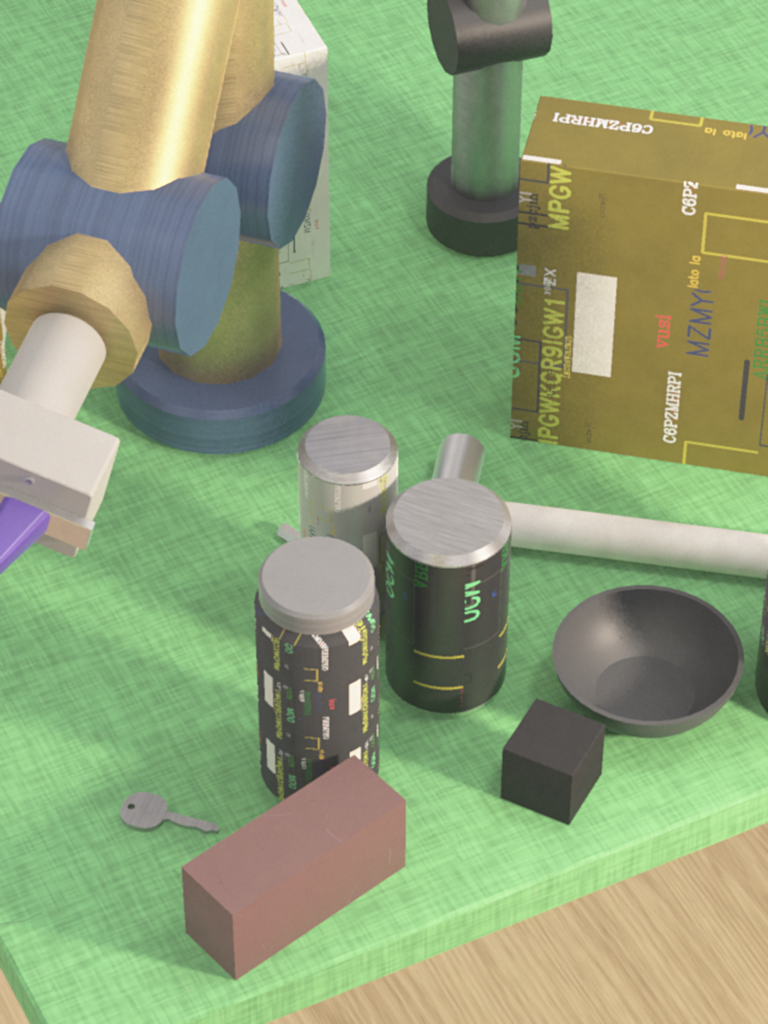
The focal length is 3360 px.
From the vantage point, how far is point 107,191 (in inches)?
68.56

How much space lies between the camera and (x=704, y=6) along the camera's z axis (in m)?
2.275

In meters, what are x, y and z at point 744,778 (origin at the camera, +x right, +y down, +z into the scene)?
(0.192, 0.142, 1.785)

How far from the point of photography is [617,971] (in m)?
2.806

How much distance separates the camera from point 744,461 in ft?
6.377

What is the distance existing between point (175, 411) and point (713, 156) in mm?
348

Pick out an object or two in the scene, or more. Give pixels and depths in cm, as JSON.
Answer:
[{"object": "block", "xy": [552, 761], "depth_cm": 174.0}, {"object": "jar", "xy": [316, 661], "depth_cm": 168.0}]

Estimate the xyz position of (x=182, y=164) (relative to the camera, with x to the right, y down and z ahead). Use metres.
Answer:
(-0.105, -0.181, 1.748)

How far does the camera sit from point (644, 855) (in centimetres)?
176.6

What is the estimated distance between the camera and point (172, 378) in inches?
77.04

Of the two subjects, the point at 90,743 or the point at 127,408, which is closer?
the point at 90,743

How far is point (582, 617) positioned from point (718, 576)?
0.104 meters

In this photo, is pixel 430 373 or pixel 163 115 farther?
pixel 430 373

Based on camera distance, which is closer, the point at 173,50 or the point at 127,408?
the point at 173,50

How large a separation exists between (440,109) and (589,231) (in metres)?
0.370

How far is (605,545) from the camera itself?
74.19 inches

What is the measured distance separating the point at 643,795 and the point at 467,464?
0.245m

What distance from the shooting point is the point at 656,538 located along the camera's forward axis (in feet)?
6.168
